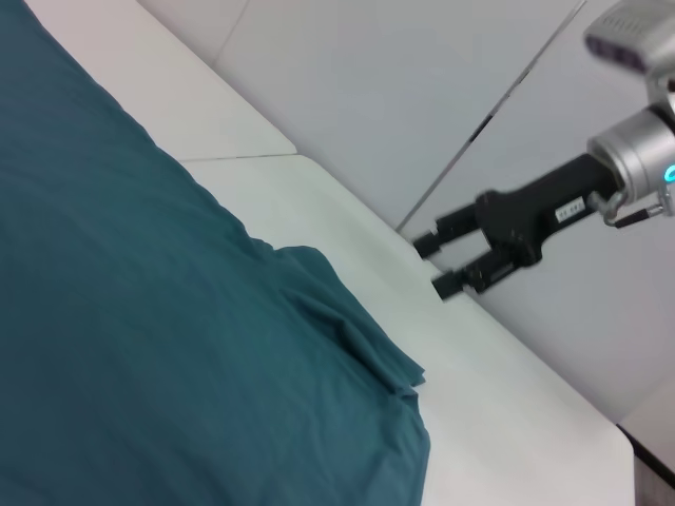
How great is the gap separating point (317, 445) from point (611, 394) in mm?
515

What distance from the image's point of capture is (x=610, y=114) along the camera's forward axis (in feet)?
2.45

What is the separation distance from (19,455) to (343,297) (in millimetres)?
345

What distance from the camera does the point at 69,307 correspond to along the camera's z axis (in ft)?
1.35

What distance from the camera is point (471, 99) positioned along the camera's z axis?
809mm

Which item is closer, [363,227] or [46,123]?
[46,123]

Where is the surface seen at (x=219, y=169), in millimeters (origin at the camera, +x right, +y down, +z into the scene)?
(-122, -97, 712)

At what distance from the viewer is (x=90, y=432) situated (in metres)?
0.35

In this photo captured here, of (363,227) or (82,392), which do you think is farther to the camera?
(363,227)

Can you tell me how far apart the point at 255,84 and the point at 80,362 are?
645 mm

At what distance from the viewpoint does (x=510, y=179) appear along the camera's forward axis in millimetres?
808

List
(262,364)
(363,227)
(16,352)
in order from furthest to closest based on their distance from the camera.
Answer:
(363,227)
(262,364)
(16,352)

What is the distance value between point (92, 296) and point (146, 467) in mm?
132

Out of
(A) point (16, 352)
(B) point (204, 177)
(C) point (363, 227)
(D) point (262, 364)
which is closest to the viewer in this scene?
(A) point (16, 352)

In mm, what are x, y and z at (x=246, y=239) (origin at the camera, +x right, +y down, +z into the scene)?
(-79, -16, 598)

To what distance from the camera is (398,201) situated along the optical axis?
2.894 feet

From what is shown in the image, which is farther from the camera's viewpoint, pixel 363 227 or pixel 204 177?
pixel 363 227

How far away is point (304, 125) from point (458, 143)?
0.23 metres

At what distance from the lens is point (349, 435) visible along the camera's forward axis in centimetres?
47.5

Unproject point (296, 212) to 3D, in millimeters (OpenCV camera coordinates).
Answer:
(-39, -51, 743)

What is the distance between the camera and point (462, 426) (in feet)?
1.92

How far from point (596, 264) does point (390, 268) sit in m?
0.25

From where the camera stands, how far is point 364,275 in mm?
717
